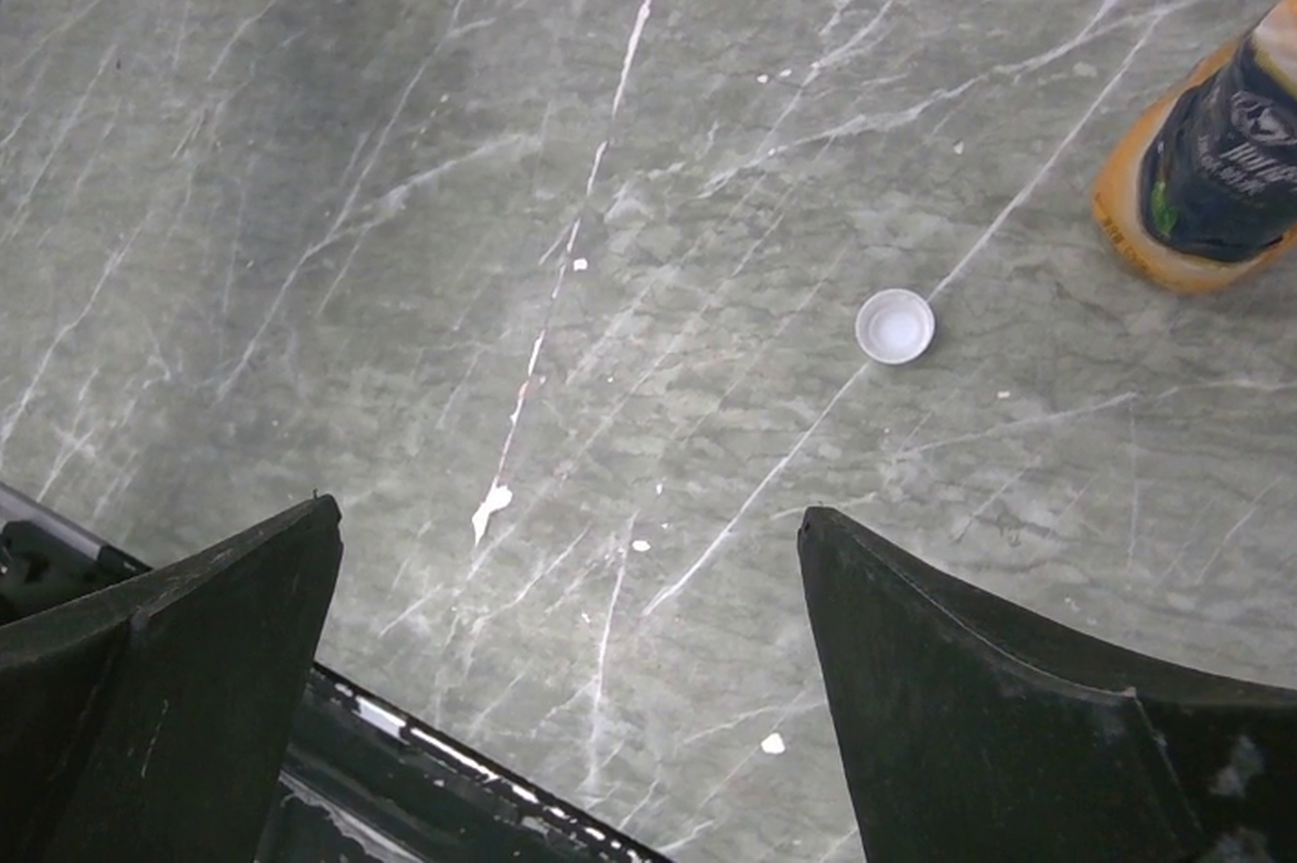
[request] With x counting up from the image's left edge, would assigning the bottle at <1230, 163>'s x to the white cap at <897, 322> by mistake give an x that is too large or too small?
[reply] too large
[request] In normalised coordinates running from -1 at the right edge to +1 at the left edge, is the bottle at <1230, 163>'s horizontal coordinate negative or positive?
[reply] negative
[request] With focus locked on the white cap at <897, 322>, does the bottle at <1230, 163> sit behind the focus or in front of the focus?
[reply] in front of the focus
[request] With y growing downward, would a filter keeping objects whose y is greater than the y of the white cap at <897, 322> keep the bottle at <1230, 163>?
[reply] no
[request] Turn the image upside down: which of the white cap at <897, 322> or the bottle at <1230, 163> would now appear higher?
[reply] the white cap
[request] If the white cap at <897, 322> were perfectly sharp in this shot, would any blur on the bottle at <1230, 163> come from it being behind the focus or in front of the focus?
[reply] in front of the focus
